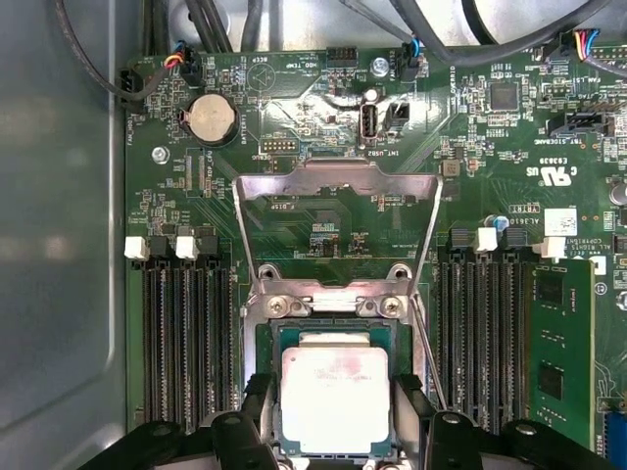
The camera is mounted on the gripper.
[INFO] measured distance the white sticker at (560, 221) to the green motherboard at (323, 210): 10 cm
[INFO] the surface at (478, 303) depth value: 16 cm
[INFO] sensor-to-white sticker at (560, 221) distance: 16 cm
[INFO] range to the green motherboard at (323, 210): 16 cm
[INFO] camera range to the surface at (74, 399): 14 cm
